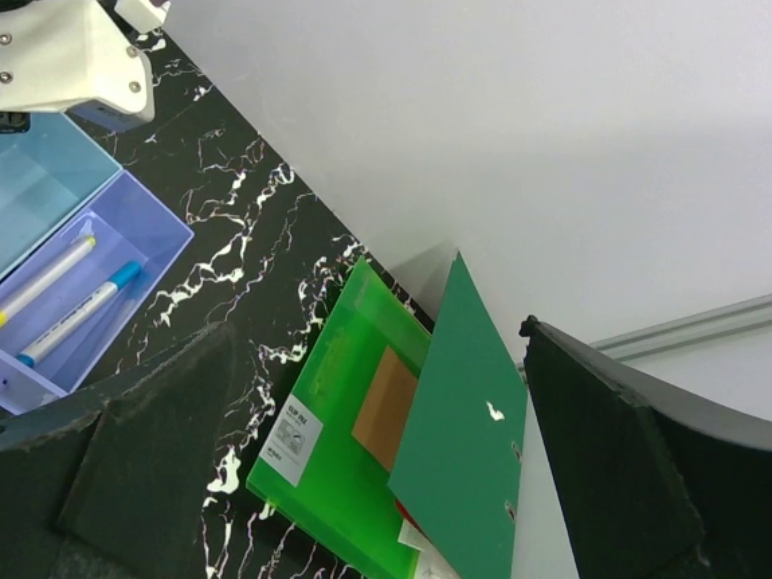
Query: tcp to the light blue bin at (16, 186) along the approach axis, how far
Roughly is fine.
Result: The light blue bin at (16, 186) is 9 in ahead.
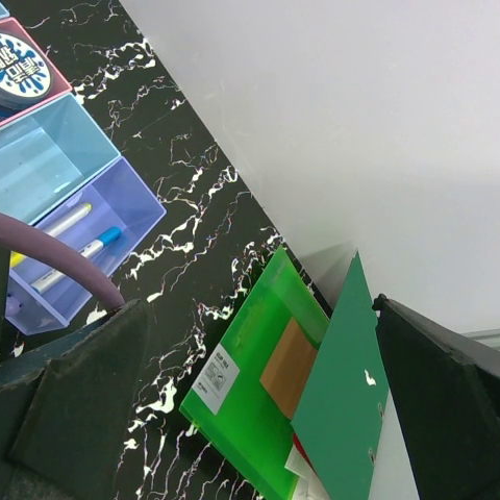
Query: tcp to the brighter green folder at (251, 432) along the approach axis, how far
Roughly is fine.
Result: The brighter green folder at (251, 432) is 3 in ahead.
